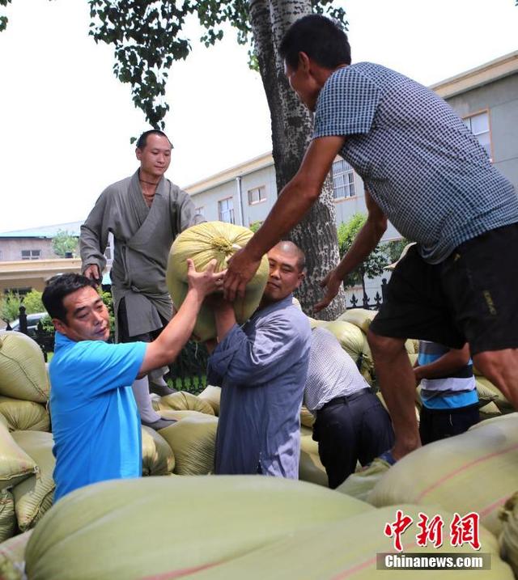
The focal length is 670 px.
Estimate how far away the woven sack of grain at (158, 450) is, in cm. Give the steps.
Edge pixels: (146, 426), (147, 476)
Physical span ≈ 25.7 cm
Span in pixels = √((147 - 146)² + (476 - 426)²) = 50 px
Distance from the camera = focal length · physical span / span in pixels = 670 · 25.7 / 50 = 344.4 cm
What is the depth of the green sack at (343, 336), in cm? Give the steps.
Edge pixels: (320, 321), (358, 360)
Physical span ≈ 37.6 cm
Span in pixels = √((358 - 320)² + (360 - 321)²) = 54 px
Distance from the camera = focal length · physical span / span in pixels = 670 · 37.6 / 54 = 466.5 cm
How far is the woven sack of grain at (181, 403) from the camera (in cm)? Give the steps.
Edge pixels: (152, 401), (211, 405)
Physical span ≈ 37.9 cm
Span in pixels = √((211 - 152)² + (405 - 401)²) = 59 px
Distance from the camera = focal length · physical span / span in pixels = 670 · 37.9 / 59 = 430.4 cm
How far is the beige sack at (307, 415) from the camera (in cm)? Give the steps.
Edge pixels: (304, 405), (302, 426)
Physical span ≈ 13.4 cm
Span in pixels = √((304 - 302)² + (426 - 405)²) = 21 px
Distance from the camera = focal length · physical span / span in pixels = 670 · 13.4 / 21 = 427.5 cm
